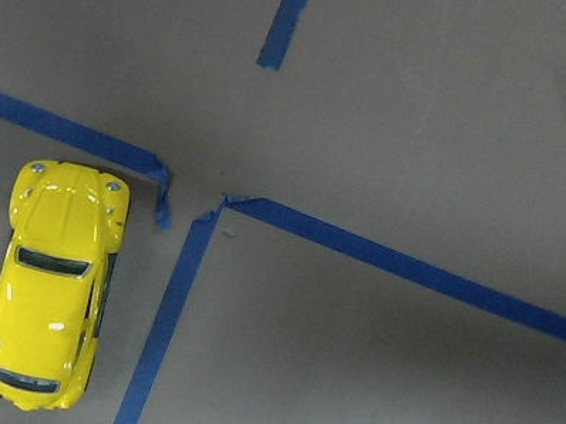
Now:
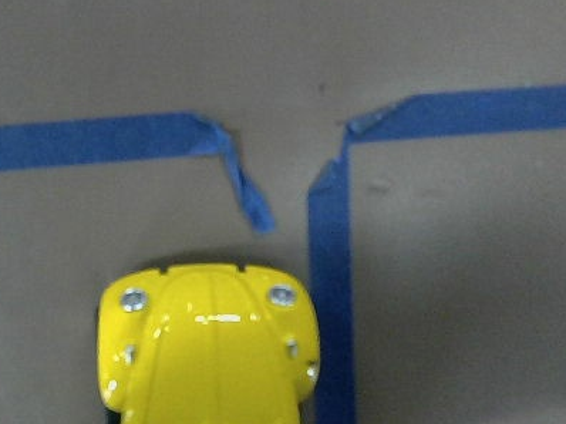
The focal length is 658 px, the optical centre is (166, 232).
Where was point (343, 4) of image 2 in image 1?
[244, 125]
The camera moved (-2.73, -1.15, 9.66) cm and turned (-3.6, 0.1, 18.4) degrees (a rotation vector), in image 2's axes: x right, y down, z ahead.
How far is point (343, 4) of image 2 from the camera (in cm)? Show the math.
In image 1: (244, 125)
Lens distortion: small
Without the rotation = (244, 125) rotated by (3.6, -0.1, -18.4) degrees = (199, 63)
Parallax in x = 199 − 343 = -144 px
Pixels from centre = 199 − 166 = 33 px
Depth = (focal length × move right − pixels from centre × move ahead) ÷ parallax = (658 × (-2.73) − 33 × 9.66) ÷ (-144) = (-1796.34 − 318.78) ÷ (-144) = -2115.12 ÷ (-144) = 14.7 cm
